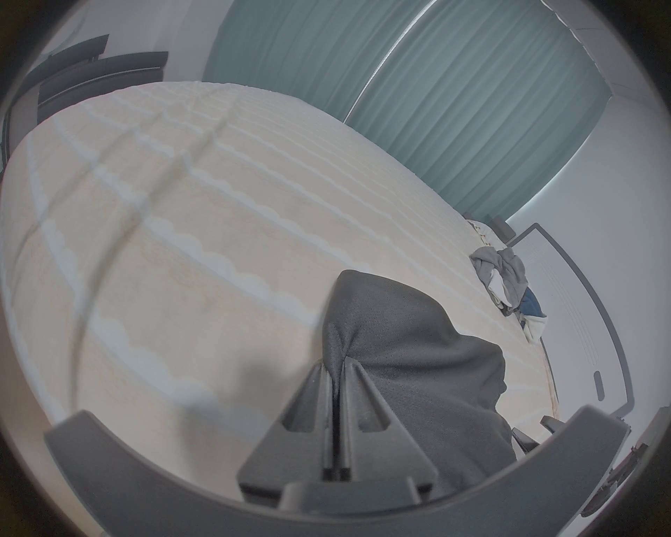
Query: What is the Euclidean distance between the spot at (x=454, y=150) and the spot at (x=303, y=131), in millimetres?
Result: 1378 millimetres
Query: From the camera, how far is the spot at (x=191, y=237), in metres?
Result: 0.110 metres
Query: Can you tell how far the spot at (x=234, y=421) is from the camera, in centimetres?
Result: 6.7 centimetres
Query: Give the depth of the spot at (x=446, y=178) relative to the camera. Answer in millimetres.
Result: 1276 millimetres
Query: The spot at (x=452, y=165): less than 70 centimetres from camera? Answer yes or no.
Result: No
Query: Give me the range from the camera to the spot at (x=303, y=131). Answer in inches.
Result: 15.6 inches
